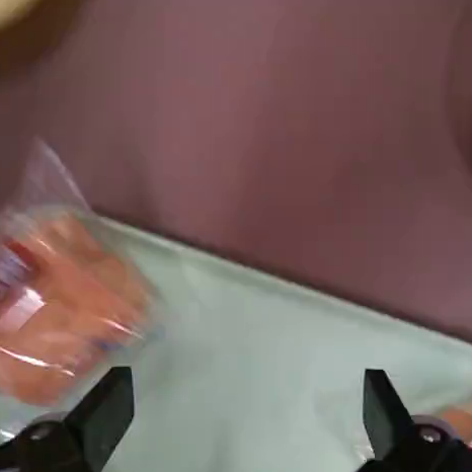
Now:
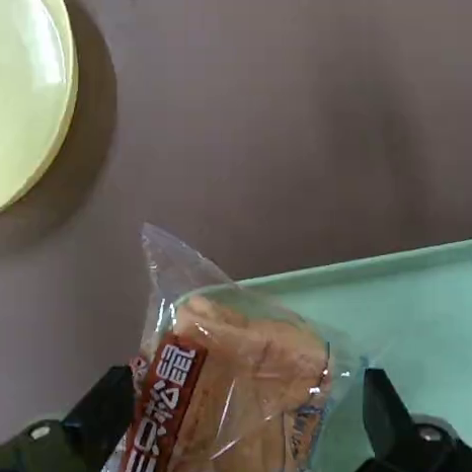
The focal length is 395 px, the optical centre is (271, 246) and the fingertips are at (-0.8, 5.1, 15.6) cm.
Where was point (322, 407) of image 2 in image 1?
[112, 349]
